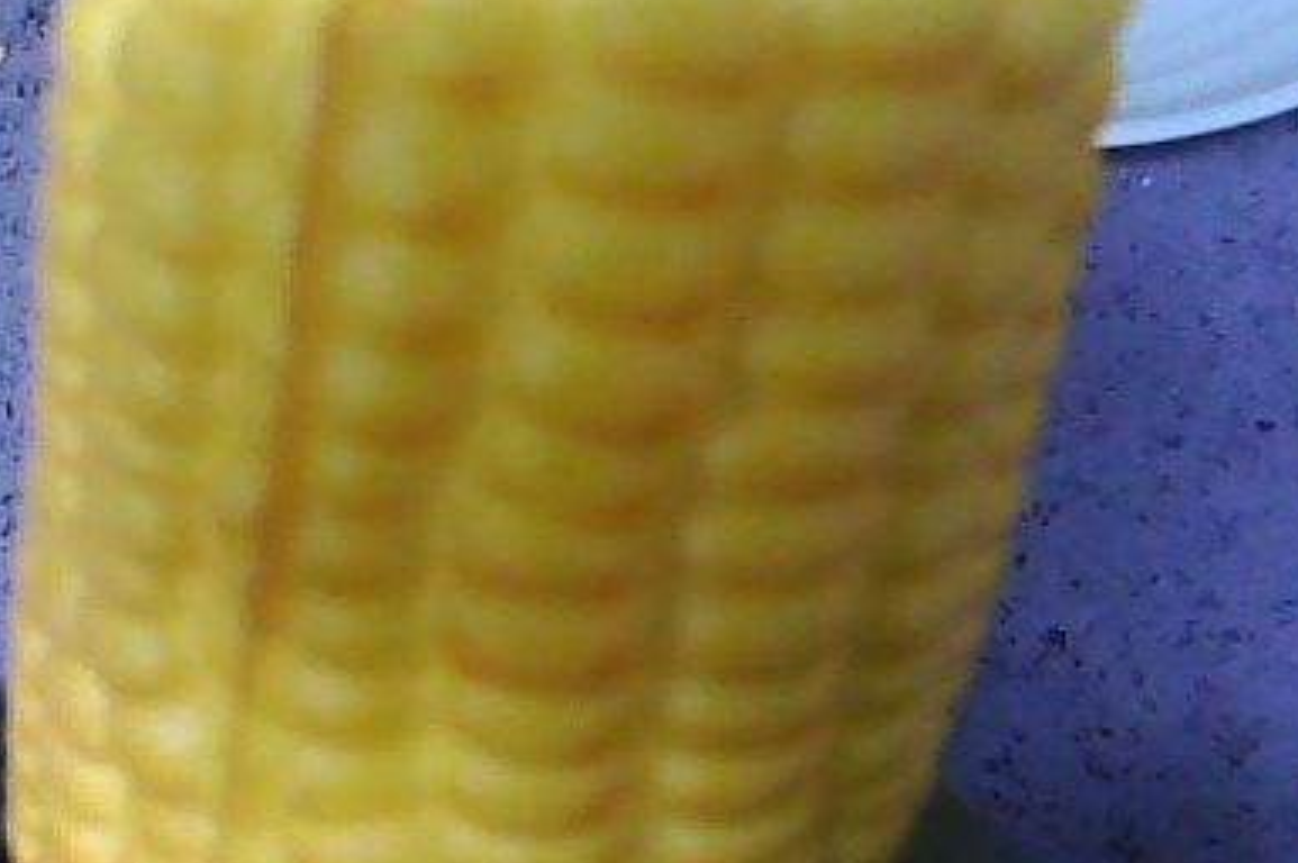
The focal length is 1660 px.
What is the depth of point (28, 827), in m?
0.086
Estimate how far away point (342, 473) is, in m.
0.070
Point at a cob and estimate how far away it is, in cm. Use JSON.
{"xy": [598, 8], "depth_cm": 6.2}
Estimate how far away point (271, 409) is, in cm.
7.0
